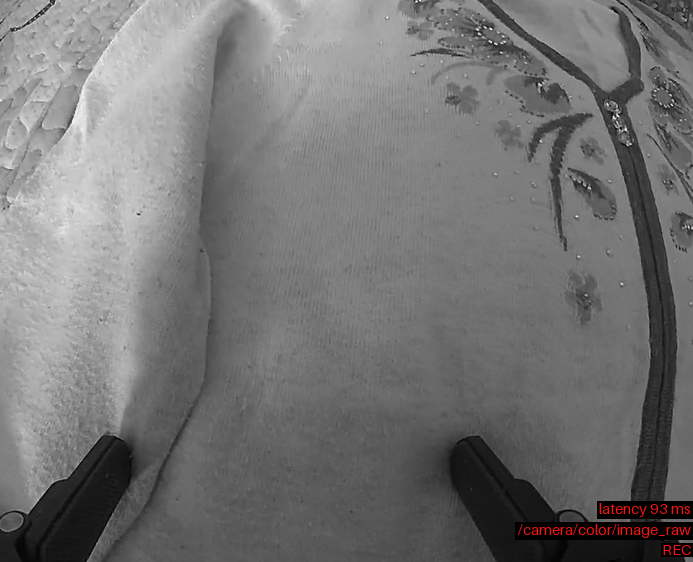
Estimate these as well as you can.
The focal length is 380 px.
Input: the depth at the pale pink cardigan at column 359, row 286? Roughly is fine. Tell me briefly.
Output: Somewhere near 12 cm.
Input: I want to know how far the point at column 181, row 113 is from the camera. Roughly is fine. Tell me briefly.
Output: Looks like 12 cm.
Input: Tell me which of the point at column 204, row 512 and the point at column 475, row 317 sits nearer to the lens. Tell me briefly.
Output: Looks like the point at column 204, row 512.
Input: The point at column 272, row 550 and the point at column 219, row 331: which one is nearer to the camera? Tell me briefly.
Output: Should be the point at column 272, row 550.
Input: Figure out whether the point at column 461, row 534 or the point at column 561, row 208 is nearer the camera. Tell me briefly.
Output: Should be the point at column 461, row 534.
